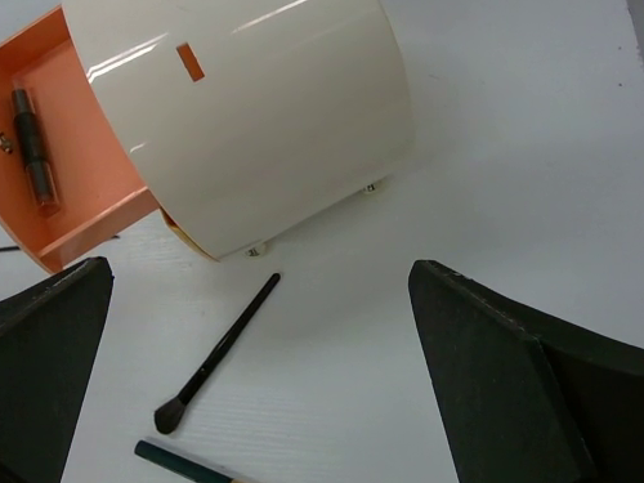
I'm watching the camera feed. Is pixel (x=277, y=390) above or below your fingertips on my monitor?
below
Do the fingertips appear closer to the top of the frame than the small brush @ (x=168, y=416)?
yes
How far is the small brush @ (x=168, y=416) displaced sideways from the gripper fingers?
left by 7.8 centimetres
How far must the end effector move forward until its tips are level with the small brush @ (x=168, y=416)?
6.4 centimetres
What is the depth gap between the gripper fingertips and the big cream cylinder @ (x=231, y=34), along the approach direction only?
17.0 centimetres
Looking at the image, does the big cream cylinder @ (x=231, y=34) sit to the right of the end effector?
no
